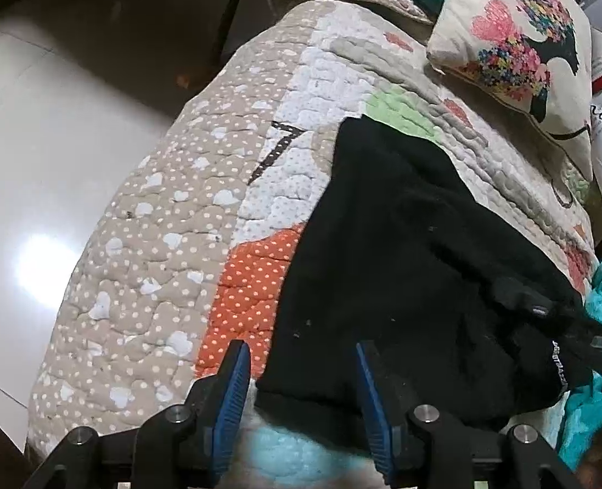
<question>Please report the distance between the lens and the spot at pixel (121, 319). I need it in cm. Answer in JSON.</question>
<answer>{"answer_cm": 16.1}</answer>
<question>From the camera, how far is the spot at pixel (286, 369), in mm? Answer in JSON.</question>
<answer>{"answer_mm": 148}</answer>
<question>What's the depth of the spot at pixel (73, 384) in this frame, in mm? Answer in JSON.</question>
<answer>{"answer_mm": 143}</answer>
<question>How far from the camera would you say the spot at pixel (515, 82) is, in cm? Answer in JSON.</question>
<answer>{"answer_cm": 35.0}</answer>
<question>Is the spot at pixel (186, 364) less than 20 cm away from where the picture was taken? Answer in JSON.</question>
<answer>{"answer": true}</answer>
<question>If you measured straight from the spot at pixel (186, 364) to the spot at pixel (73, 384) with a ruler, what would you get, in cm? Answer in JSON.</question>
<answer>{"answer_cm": 7.2}</answer>
